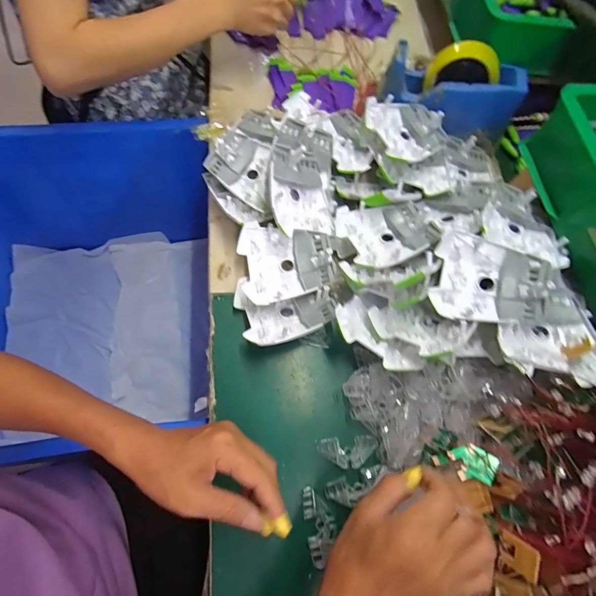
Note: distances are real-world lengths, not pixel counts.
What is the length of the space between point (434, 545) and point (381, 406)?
14.2cm

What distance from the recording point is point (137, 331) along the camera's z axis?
0.76 metres

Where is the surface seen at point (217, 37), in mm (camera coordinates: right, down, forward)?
(-130, -423, 552)

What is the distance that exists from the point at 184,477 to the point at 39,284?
2.445 ft

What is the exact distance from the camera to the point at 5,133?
1.716 ft

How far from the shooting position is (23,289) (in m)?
0.77

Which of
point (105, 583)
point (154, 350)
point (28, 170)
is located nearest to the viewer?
point (105, 583)

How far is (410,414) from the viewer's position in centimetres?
36.0

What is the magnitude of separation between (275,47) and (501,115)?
15.01 inches

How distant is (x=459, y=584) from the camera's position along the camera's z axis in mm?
237

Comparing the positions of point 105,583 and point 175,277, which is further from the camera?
point 175,277

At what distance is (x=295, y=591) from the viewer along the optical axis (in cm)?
31.6

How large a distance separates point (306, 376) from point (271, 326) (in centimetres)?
7.1

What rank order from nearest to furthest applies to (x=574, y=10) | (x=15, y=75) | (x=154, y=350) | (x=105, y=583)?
1. (x=105, y=583)
2. (x=574, y=10)
3. (x=154, y=350)
4. (x=15, y=75)

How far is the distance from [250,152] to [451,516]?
1.464 ft

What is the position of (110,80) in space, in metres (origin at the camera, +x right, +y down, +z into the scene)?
(-0.245, -0.286, 0.447)

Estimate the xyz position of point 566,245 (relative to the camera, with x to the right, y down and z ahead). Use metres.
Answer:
(0.298, -0.058, 0.377)

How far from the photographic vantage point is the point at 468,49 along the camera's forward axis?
17.74 inches

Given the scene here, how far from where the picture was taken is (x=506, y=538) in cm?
27.0

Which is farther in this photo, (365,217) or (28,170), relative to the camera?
(28,170)

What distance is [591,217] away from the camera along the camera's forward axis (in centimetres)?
34.8

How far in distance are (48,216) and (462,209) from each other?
78.8 cm

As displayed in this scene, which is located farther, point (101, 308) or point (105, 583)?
point (101, 308)
